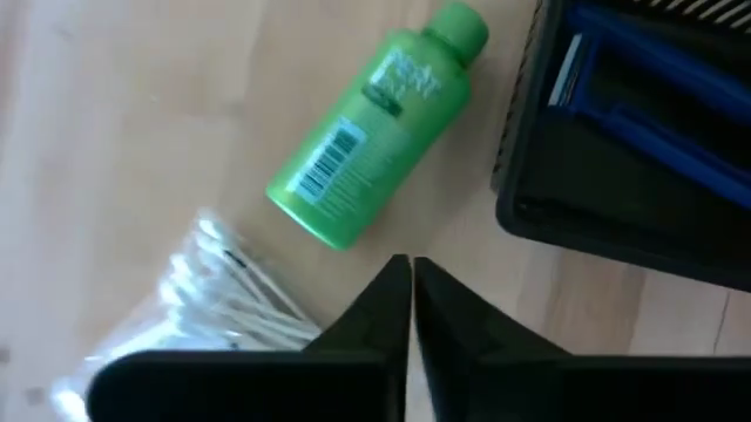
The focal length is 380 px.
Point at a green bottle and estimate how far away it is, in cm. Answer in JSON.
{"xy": [374, 129], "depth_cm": 13.1}
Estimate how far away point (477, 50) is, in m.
0.136
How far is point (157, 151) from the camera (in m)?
0.153
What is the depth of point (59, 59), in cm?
14.9
